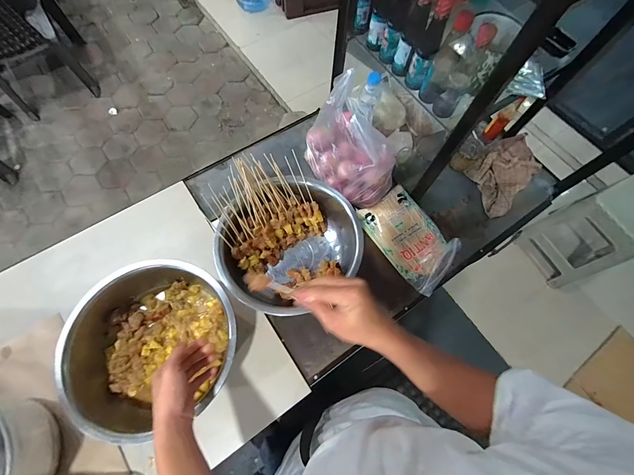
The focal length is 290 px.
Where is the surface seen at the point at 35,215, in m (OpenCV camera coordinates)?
(-1.683, -0.132, 1.757)

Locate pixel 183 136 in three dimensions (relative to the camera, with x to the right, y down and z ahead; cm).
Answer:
(-89.1, -67.4, 196.0)

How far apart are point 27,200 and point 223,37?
1749 mm

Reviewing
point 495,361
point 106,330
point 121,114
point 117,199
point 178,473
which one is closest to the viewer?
point 178,473

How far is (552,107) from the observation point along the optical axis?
205.2cm

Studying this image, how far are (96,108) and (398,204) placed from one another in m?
2.219

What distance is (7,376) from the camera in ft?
1.963

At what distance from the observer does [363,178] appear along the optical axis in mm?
689

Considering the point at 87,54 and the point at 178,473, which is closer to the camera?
the point at 178,473

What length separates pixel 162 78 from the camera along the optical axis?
6.748ft

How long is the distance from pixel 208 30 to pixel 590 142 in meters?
2.828

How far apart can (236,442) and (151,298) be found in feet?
1.094

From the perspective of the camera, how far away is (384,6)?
0.556 metres

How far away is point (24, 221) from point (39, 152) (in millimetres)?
457

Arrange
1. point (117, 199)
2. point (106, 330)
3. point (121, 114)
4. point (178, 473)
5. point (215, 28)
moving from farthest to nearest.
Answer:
1. point (215, 28)
2. point (121, 114)
3. point (117, 199)
4. point (106, 330)
5. point (178, 473)

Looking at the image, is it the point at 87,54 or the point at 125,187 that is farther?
the point at 87,54

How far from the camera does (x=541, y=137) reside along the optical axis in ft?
6.232

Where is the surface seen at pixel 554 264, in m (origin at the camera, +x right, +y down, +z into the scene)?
(1.231, 0.137, 1.522)

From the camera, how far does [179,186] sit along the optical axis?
763 millimetres

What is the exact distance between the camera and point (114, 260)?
70.0 centimetres

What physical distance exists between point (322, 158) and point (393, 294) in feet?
1.221

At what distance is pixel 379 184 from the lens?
712mm

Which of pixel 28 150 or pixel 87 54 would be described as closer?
pixel 28 150
